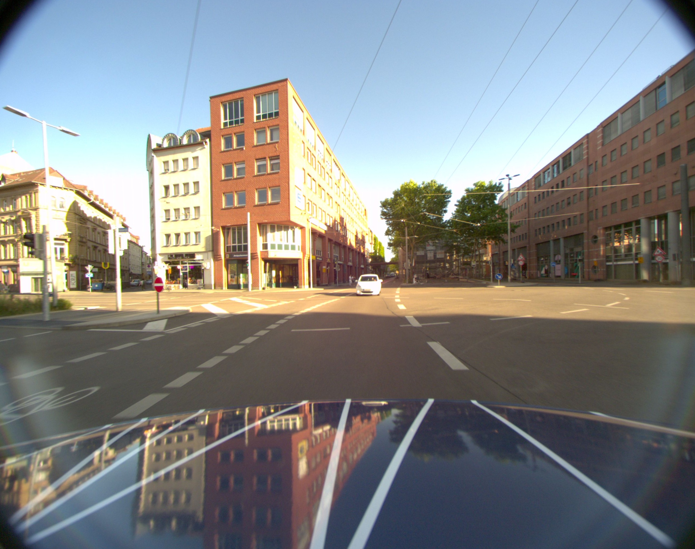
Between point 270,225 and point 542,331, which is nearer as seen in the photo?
point 542,331

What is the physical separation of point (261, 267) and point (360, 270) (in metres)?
39.4

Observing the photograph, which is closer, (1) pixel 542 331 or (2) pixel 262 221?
(1) pixel 542 331

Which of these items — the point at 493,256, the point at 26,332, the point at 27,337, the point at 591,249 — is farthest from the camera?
the point at 493,256

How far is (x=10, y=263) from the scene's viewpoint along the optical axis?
36798 mm

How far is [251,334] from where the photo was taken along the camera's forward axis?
684 centimetres

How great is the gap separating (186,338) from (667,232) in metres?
39.2

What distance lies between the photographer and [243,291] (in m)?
26.9

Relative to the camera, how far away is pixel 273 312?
1096 centimetres

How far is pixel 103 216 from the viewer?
4828cm

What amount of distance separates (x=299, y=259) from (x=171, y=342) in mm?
23612

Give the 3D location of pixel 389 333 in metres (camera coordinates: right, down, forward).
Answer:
(1.56, 2.16, 9.31)

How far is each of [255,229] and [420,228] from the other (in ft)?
74.1

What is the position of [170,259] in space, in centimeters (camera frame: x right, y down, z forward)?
(-2159, -211, 2957)

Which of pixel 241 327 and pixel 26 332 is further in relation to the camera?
pixel 26 332

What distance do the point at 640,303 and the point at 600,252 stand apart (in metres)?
22.1

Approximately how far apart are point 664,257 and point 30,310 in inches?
1698

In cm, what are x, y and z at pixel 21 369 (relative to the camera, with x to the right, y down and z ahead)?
(-657, 186, 489)

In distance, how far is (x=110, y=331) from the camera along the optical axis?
755cm

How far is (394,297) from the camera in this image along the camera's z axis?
2846cm

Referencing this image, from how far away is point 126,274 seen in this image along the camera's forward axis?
62742mm

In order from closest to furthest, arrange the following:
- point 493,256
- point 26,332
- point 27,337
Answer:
point 27,337 → point 26,332 → point 493,256

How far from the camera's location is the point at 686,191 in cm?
2173
